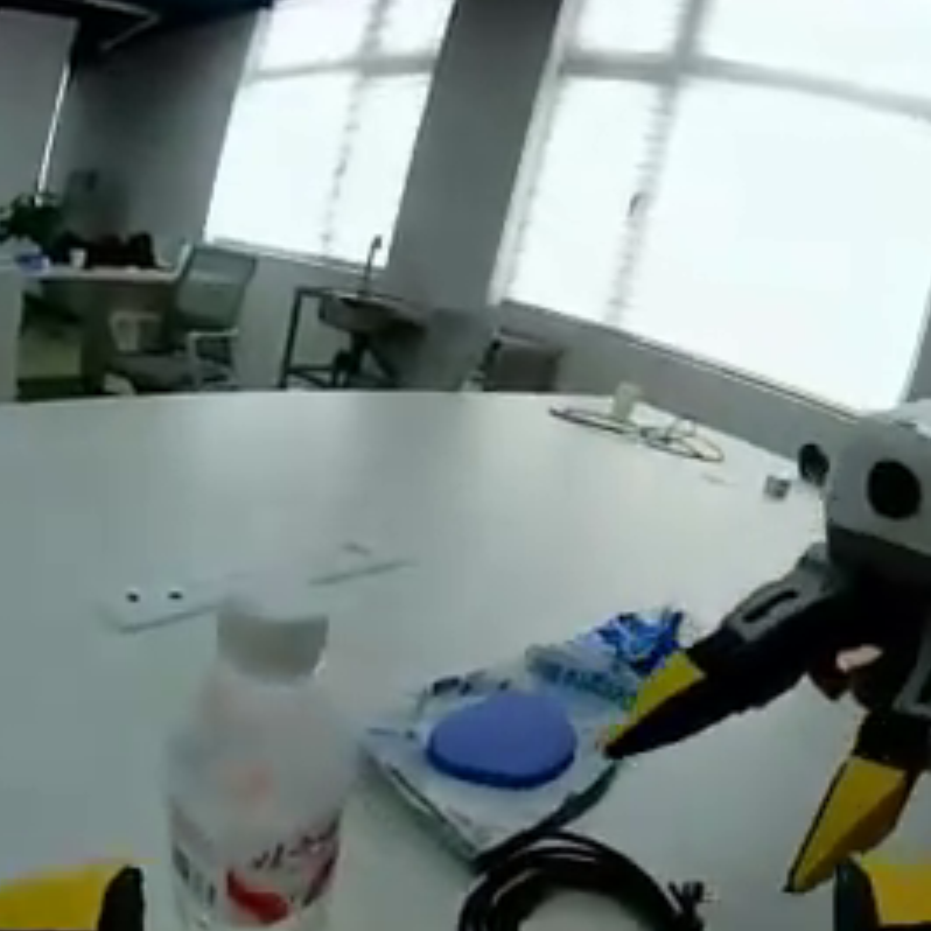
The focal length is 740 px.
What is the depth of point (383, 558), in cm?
69.1
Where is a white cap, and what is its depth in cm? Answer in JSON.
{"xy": [271, 628], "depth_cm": 19.2}
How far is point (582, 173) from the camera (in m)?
2.782
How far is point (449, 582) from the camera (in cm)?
68.1
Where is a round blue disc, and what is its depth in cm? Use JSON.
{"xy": [512, 740], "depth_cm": 45.2}
